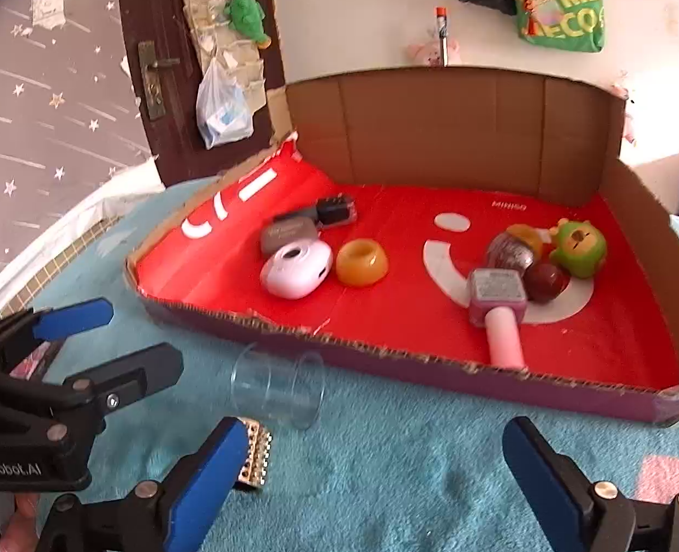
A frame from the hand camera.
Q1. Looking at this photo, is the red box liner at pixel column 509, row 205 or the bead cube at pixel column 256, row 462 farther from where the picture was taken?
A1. the red box liner

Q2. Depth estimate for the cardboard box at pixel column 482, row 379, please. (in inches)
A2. 5.0 inches

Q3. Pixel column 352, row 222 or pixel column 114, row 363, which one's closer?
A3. pixel column 114, row 363

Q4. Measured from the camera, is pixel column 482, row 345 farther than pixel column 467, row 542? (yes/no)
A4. yes

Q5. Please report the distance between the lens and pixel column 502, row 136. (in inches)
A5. 11.4 inches

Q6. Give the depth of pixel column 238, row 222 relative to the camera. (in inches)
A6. 12.0 inches

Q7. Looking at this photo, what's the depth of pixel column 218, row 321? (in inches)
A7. 7.1 inches

